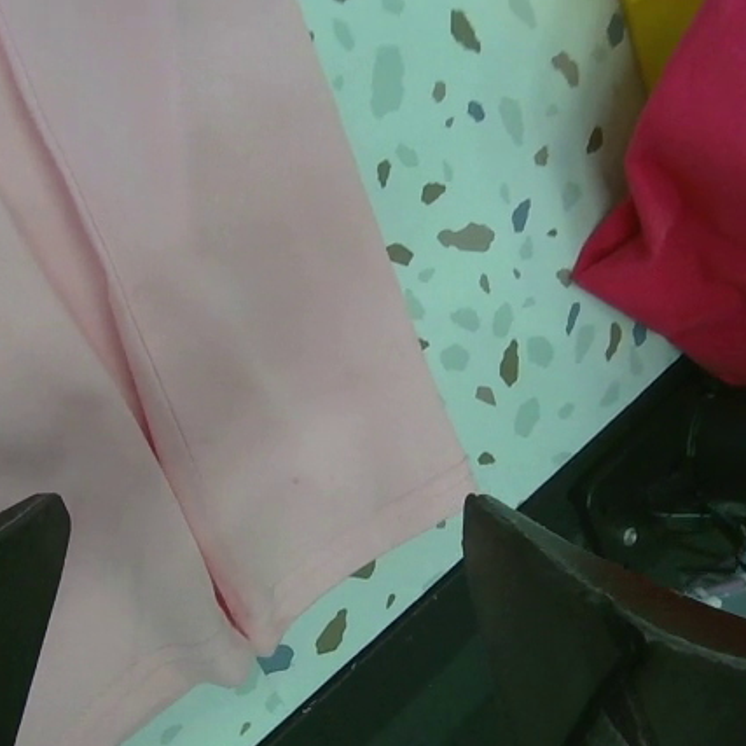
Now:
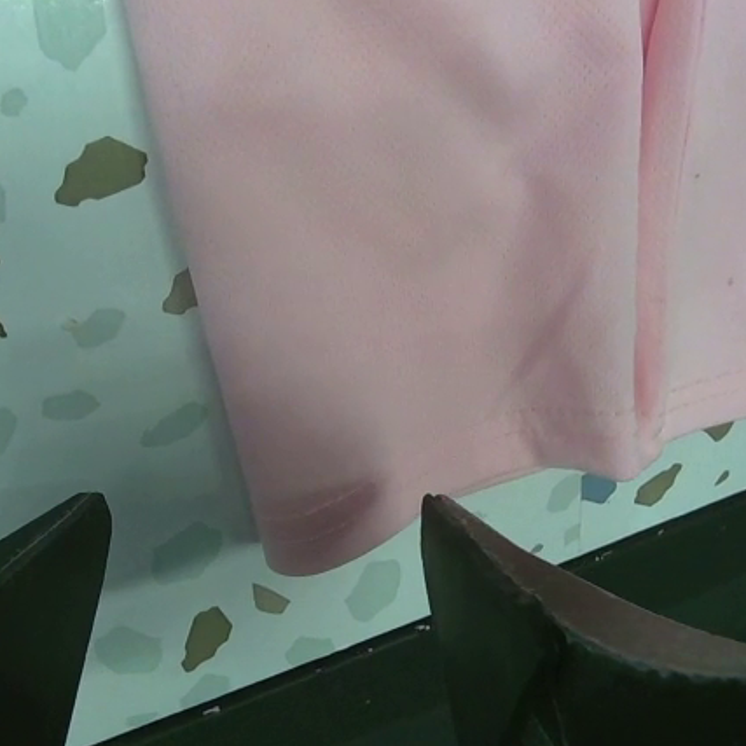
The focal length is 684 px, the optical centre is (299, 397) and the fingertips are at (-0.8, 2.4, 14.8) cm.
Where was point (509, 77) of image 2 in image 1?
[28, 442]
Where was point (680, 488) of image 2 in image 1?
[355, 625]
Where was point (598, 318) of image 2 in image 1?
[170, 574]
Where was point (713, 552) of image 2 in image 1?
[412, 658]
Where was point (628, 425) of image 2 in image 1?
[217, 647]
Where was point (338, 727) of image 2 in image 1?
out of view
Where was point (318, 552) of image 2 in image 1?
out of view
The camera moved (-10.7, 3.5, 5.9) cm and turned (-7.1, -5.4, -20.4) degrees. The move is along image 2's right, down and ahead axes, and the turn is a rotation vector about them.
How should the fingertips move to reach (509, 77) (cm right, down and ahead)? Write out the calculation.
Match in image 1: (28, 442)
Lens distortion: small
With the camera's turn undone = (28, 442) rotated by (7.1, 5.4, 20.4) degrees = (113, 275)
Disparity in x = 113 - 509 = -396 px
Pixels from centre = 113 - 299 = -186 px
Depth = (focal length * move right - pixels from centre * move ahead) / disparity = (684 * (-10.7) - (-186) * 5.9) / (-396) = (-7318.8 - (-1097.4)) / (-396) = -6221.4 / (-396) = 15.7 cm
Right of the camera = (x - centre x) * depth / focal length = (509 - 299) * 15.7 / 684 = 4.8 cm
Down from the camera = (y - centre y) * depth / focal length = (77 - 397) * 15.7 / 684 = -7.3 cm
Offset = (right, down, depth) - fingertips = (4.8, -7.3, 15.7) - (-0.8, 2.4, 14.8) = (5.6, -9.7, 0.9) cm
If I closed now, would that point be between the fingertips? no
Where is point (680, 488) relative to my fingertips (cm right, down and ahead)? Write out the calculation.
Match in image 1: (355, 625)
Lens distortion: small
With the camera's turn undone = (355, 625) rotated by (7.1, 5.4, 20.4) degrees = (350, 553)
Disparity in x = 350 - 680 = -330 px
Pixels from centre = 350 - 299 = 51 px
Depth = (focal length * move right - pixels from centre * move ahead) / disparity = (684 * (-10.7) - 51 * 5.9) / (-330) = (-7318.8 - 300.9) / (-330) = -7619.7 / (-330) = 23.1 cm
Right of the camera = (x - centre x) * depth / focal length = (680 - 299) * 23.1 / 684 = 12.9 cm
Down from the camera = (y - centre y) * depth / focal length = (488 - 397) * 23.1 / 684 = 3.1 cm
Offset = (right, down, depth) - fingertips = (12.9, 3.1, 23.1) - (-0.8, 2.4, 14.8) = (13.7, 0.7, 8.3) cm
If I closed now, would that point be between the fingertips? no
